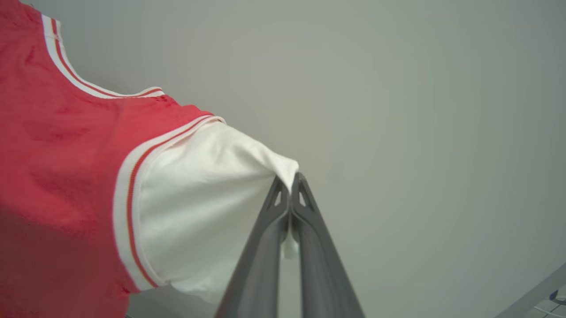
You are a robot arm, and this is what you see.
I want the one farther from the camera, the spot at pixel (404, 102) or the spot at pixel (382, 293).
The spot at pixel (382, 293) is farther.
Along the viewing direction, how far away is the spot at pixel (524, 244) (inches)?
Maybe 10.3 inches.
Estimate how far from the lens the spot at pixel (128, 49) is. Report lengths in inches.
Looks like 11.8 inches.
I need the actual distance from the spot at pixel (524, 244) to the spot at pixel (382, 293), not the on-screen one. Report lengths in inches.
roughly 7.8 inches
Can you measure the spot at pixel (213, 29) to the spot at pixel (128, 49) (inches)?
Roughly 5.4 inches in a straight line.
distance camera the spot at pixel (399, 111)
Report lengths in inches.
That's 9.5 inches.
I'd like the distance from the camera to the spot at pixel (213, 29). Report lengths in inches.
Somewhere near 10.4 inches.
